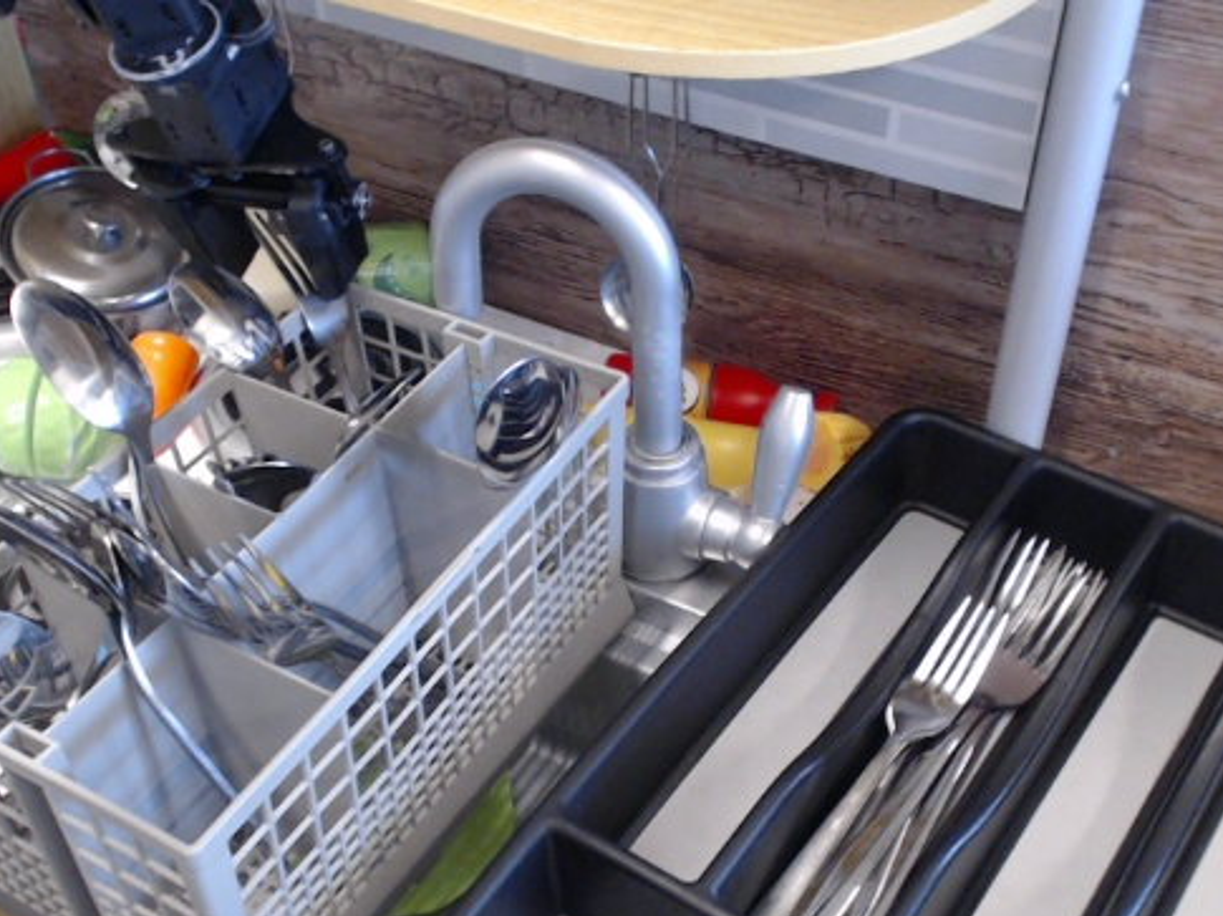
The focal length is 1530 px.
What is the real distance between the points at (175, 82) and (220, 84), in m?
0.020
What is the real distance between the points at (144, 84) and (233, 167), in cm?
4.4
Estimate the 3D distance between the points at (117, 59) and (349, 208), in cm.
9.0
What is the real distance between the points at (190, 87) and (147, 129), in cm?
5.8
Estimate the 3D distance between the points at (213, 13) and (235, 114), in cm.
3.4
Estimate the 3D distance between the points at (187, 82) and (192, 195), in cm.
6.9
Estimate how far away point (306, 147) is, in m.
0.546
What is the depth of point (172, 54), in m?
0.514
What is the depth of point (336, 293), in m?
0.591
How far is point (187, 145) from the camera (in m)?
0.548
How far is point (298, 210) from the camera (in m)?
0.554
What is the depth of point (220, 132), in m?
0.537
